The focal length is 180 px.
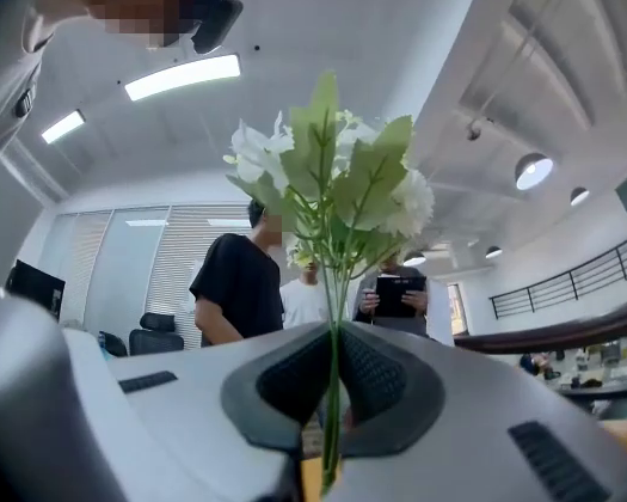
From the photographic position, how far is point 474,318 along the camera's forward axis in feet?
8.714

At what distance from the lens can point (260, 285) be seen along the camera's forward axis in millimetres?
592

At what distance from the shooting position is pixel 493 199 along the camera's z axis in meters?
2.007

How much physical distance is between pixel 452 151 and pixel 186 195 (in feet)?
8.615

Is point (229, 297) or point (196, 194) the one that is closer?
point (229, 297)

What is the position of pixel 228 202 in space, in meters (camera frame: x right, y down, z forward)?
(-0.651, -0.357, 1.296)

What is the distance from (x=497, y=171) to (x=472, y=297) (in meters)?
2.530

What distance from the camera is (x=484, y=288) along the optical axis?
9.260ft

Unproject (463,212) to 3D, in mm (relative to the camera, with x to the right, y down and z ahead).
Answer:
(2540, -632, 2375)

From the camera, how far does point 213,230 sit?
1217 millimetres

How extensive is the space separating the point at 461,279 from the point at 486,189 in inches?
75.42

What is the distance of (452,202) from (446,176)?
0.664m

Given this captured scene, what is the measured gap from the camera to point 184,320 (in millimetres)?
995

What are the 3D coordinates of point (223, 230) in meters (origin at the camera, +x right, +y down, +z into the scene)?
(-0.637, -0.140, 1.223)

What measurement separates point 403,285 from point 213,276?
654 mm

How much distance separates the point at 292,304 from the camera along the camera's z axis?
905mm

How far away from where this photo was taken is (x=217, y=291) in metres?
0.479

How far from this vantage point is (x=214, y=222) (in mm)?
1237

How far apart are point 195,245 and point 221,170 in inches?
27.28
